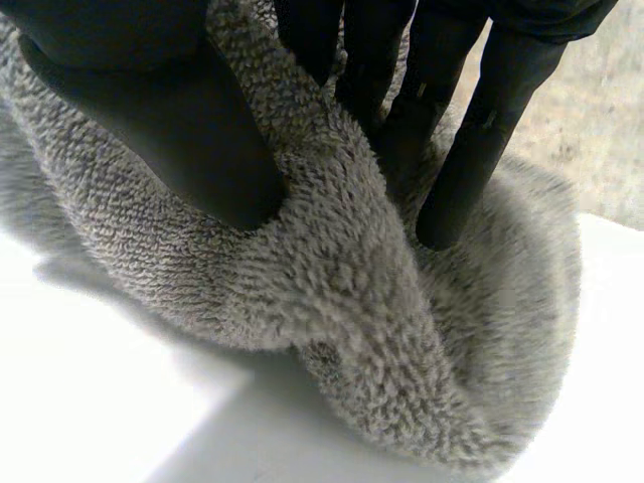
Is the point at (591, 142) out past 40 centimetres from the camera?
Yep
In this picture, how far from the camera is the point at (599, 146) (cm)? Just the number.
54.2
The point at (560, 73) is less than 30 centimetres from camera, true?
Nope
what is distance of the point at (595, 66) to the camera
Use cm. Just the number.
52.2
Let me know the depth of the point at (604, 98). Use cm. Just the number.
52.5
